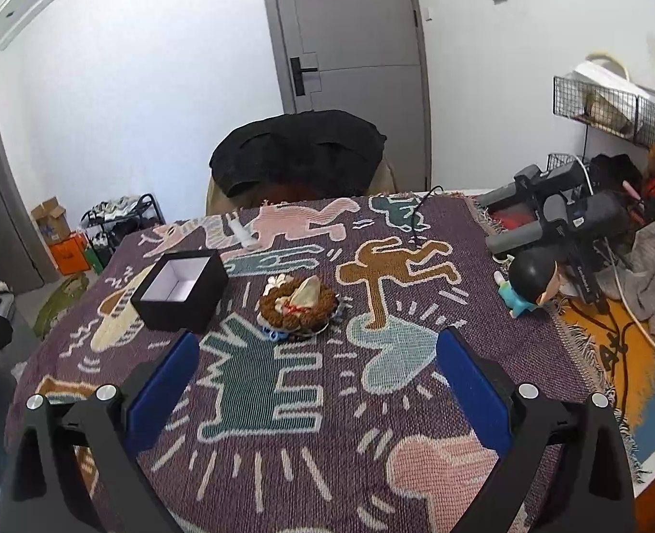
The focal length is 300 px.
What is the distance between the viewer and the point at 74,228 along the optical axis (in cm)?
188.7

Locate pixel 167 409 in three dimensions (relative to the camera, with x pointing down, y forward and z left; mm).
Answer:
(49, 80, 53)

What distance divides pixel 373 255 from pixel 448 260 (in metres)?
0.12

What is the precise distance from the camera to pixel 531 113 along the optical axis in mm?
696

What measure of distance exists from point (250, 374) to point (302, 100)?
162.8 centimetres

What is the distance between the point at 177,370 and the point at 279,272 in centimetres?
36.1

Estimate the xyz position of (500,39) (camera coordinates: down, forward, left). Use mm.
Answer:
(-795, 687, -638)

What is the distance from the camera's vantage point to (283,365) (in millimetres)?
314

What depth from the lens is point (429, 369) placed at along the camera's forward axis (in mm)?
284

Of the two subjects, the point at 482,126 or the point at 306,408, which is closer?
the point at 306,408

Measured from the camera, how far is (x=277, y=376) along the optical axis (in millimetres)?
303

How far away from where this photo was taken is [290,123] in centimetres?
75.3

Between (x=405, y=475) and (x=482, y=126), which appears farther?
(x=482, y=126)

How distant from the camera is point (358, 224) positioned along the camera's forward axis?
535mm

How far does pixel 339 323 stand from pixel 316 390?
0.318 feet

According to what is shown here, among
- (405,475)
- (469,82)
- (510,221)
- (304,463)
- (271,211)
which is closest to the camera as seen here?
(405,475)

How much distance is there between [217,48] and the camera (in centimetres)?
128.4

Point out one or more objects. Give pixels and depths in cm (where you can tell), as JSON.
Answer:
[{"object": "small dish", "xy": [298, 311], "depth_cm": 33.3}, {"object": "open black box", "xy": [181, 289]}, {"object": "purple woven cloth", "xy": [364, 419], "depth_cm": 25.1}, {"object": "grey door", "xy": [354, 35], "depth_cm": 129.4}]
